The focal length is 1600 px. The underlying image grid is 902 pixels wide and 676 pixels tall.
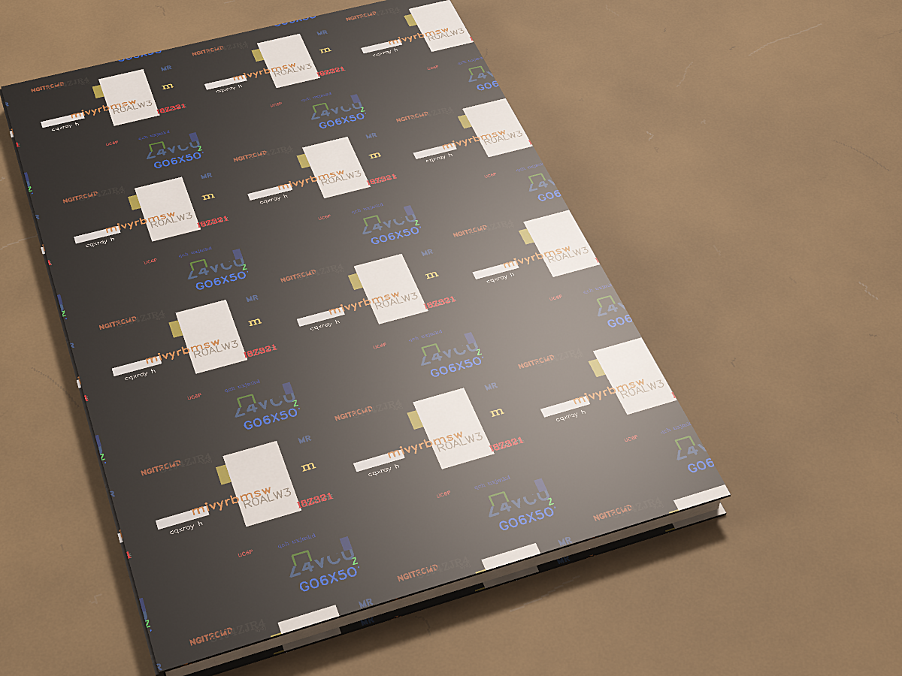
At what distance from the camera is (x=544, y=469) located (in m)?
0.45

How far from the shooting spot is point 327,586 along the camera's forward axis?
1.391 feet

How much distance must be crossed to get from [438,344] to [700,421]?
8.0cm

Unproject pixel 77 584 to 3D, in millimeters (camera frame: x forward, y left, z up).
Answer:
(436, 102, -67)

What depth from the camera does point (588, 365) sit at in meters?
0.47

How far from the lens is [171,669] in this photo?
16.10 inches

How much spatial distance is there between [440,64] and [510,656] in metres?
0.23

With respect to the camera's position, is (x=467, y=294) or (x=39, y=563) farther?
(x=467, y=294)

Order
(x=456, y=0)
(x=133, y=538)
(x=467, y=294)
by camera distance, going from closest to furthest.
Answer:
(x=133, y=538) < (x=467, y=294) < (x=456, y=0)

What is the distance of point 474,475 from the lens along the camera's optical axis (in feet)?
1.47

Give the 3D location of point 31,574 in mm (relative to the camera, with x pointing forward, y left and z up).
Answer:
(438, 115, -65)

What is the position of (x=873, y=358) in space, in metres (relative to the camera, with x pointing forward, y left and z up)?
(0.487, -0.128, -0.006)

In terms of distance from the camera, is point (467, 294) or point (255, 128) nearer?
point (467, 294)

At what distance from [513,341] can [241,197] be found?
0.10 m

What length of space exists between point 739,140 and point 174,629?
259 mm

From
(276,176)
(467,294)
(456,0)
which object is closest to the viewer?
(467,294)

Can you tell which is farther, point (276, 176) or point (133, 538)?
point (276, 176)

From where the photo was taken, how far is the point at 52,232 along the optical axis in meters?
0.51

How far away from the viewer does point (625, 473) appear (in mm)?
447

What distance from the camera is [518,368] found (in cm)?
47.1

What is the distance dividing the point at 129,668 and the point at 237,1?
0.905ft

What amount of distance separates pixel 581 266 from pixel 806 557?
0.12 meters

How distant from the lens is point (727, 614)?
0.43m
